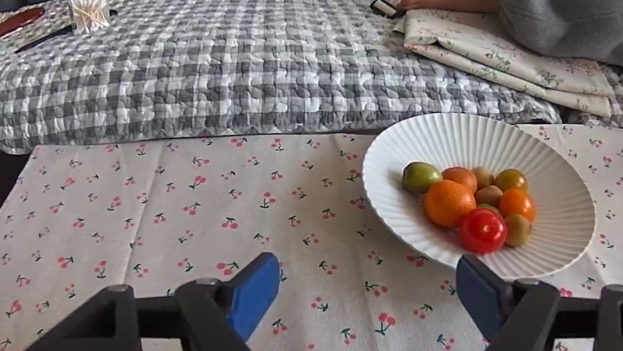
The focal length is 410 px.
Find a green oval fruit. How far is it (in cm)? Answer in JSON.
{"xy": [421, 175], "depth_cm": 35.4}
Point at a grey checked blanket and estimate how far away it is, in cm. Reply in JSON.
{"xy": [194, 56], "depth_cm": 45.4}
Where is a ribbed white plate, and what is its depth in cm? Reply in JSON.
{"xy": [442, 140], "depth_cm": 42.3}
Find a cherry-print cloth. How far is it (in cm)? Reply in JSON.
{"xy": [154, 218], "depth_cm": 34.0}
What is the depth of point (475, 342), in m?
0.274
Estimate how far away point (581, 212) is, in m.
0.341
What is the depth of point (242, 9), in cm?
61.9
